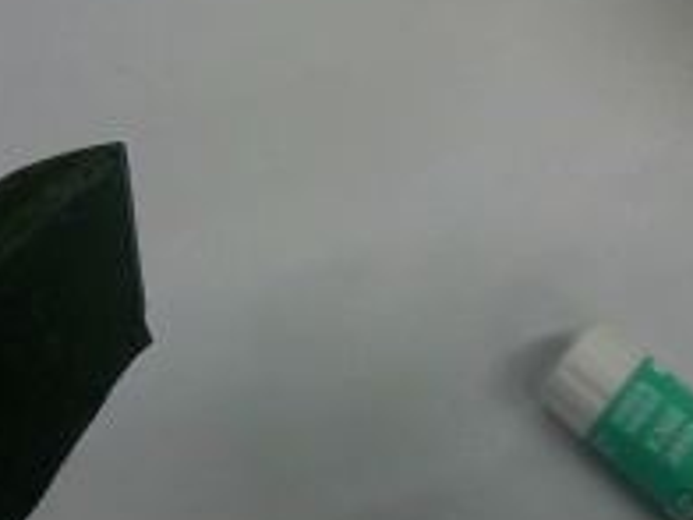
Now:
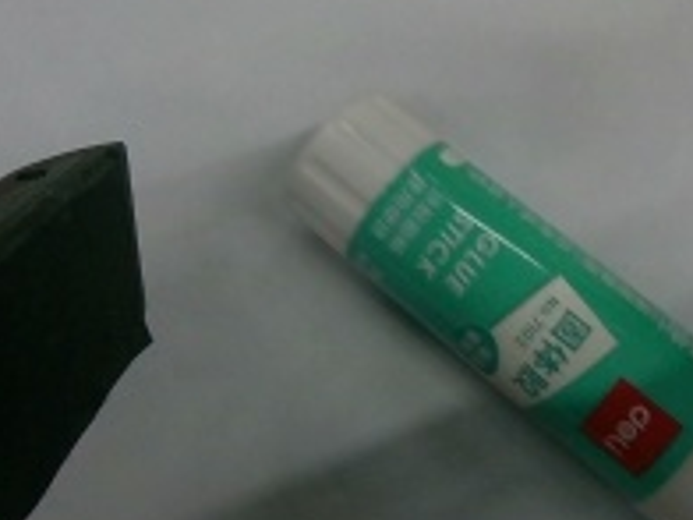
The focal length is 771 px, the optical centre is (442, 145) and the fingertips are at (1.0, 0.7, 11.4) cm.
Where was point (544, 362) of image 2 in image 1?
out of view
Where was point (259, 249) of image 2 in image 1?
[512, 427]
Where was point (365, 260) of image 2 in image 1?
[604, 439]
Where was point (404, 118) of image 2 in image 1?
[624, 340]
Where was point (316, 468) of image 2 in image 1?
out of view
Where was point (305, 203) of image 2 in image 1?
[560, 397]
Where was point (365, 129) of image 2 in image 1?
[602, 347]
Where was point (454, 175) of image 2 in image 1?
[663, 381]
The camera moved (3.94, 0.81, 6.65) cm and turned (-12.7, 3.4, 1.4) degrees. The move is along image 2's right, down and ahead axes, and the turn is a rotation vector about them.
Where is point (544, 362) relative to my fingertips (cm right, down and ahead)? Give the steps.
Match in image 1: out of view, so can't triangulate
Estimated depth ≈ 11.0 cm
Right of the camera = (x − centre x) × depth / focal length = (544 − 442) × 11.0 / 771 = 1.5 cm
Down from the camera = (y − centre y) × depth / focal length = (362 − 145) × 11.0 / 771 = 3.1 cm
From the fingertips = (right, down, depth) − fingertips = (1.5, 3.1, 11.0) − (1.0, 0.7, 11.4) = (0.5, 2.4, -0.4) cm
Would closing now pinch that exact spot? no
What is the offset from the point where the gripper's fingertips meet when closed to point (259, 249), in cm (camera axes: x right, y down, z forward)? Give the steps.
Match in image 1: (512, 427)
Lens distortion: small
With the camera's turn undone = (512, 427) rotated by (12.7, -3.4, -1.4) degrees = (468, 243)
Parallax in x = 468 − 259 = 209 px
Pixels from centre = 468 − 442 = 26 px
Depth = (focal length × move right − pixels from centre × move ahead) / parallax = (771 × 3.94 − 26 × 6.65) / 209 = (3037.74 − 172.9) / 209 = 2864.84 / 209 = 13.7 cm
Right of the camera = (x − centre x) × depth / focal length = (259 − 442) × 13.7 / 771 = -3.3 cm
Down from the camera = (y − centre y) × depth / focal length = (249 − 145) × 13.7 / 771 = 1.8 cm
From the fingertips = (right, down, depth) − fingertips = (-3.3, 1.8, 13.7) − (1.0, 0.7, 11.4) = (-4.3, 1.1, 2.3) cm
Would closing now pinch that exact spot? no
